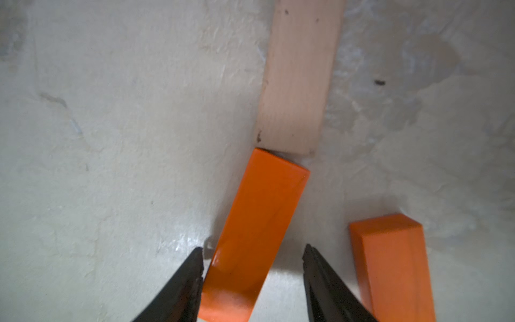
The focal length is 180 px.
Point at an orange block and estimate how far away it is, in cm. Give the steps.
Pixel: (274, 180)
Edge pixels: (222, 230), (276, 253)
Size in pixels = sqrt((276 - 222)^2 + (253 - 230)^2) = 59 px
Physical size ≈ 2.8 cm
Depth = focal length * physical size / size in pixels = 180 * 2.8 / 59 = 8.5 cm
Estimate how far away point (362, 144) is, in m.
0.095
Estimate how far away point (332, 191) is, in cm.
9.8
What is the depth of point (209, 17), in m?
0.093
